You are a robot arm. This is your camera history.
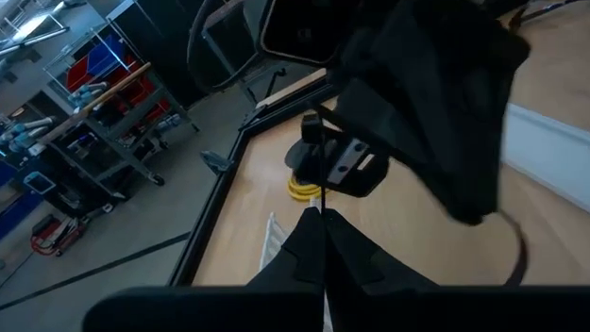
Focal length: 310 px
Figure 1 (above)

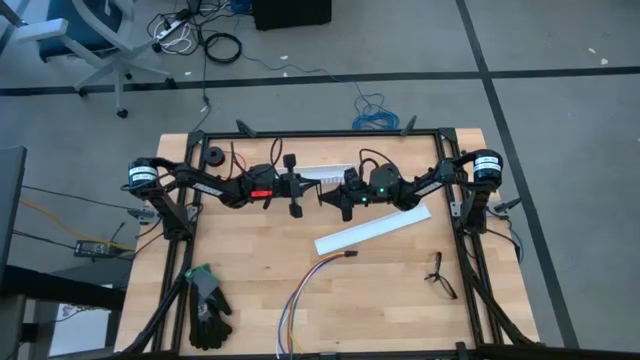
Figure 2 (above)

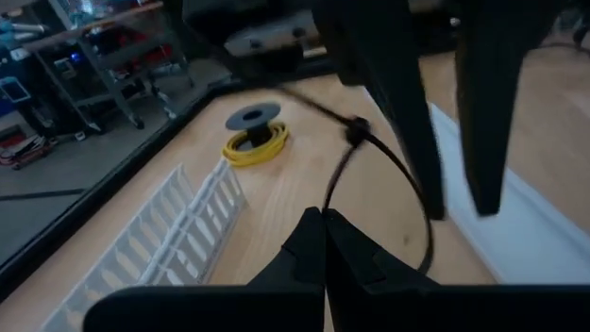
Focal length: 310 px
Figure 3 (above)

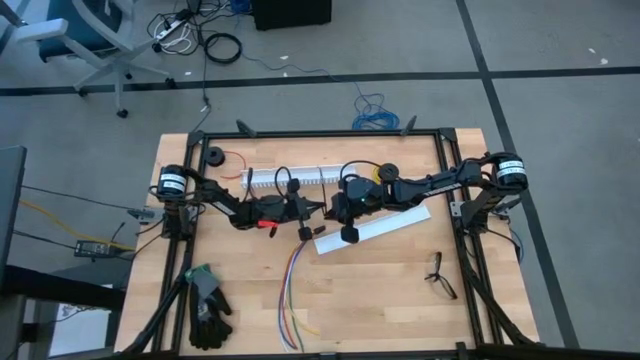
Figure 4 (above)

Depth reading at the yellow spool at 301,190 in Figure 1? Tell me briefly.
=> The camera is 36.9 centimeters from the yellow spool at 301,190 in Figure 1.
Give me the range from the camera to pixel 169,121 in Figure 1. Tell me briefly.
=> Estimated at 399.3 centimeters.
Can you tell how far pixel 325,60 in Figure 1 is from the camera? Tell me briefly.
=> Its depth is about 15.9 centimeters.
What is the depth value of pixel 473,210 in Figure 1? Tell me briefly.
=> Depth: 9.1 centimeters.
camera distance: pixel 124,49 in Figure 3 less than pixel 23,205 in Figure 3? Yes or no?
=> no
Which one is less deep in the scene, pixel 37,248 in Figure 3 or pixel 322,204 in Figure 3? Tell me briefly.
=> pixel 322,204 in Figure 3
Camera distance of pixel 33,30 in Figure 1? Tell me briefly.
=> Roughly 417.3 centimeters from the viewpoint.
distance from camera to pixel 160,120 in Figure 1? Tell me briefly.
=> Roughly 387.0 centimeters.
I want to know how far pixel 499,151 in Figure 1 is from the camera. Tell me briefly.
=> It's 9.7 centimeters away.
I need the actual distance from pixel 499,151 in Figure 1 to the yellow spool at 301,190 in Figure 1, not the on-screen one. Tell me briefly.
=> Estimated: 28.0 centimeters.
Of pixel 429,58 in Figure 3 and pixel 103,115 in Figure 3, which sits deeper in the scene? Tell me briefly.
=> Pixel 103,115 in Figure 3 is farther.
